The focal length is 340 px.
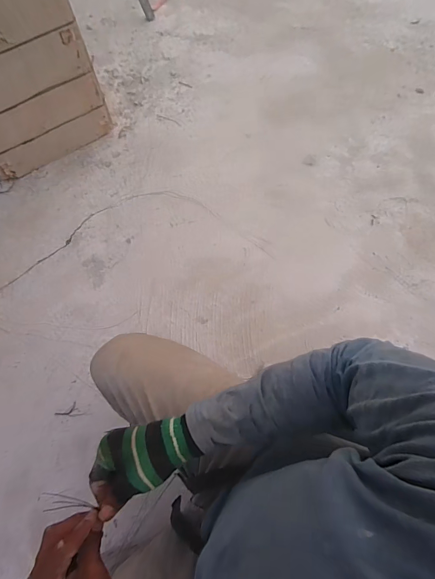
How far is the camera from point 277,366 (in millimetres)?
425

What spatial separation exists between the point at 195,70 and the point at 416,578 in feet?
4.665

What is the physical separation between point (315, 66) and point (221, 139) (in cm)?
48.9

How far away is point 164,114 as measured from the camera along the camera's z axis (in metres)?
1.152

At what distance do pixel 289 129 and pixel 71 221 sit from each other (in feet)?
2.462

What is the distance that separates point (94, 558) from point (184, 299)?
62.0cm

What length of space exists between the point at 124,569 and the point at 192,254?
0.705 metres

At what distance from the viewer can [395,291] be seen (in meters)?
0.943

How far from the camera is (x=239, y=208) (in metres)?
1.029

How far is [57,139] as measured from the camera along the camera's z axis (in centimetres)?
103.7

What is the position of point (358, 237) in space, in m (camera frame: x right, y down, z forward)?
(0.409, -0.152, 0.992)

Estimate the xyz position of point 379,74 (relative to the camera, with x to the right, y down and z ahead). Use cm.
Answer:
(58.8, -78.2, 124.3)

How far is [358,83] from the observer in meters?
1.220

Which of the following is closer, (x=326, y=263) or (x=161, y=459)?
(x=161, y=459)

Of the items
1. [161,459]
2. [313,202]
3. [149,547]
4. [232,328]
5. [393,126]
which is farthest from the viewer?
[393,126]

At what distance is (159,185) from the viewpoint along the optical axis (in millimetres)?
1058

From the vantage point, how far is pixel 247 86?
1.192 metres

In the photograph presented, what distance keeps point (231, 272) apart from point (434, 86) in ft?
3.349

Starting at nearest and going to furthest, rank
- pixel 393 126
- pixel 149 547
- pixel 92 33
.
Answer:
pixel 149 547
pixel 393 126
pixel 92 33

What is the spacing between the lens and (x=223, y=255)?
97.9 cm

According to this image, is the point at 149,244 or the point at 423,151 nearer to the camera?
the point at 149,244

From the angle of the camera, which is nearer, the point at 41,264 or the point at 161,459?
the point at 161,459

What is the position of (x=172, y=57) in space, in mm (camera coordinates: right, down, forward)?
(-166, -851, 1255)
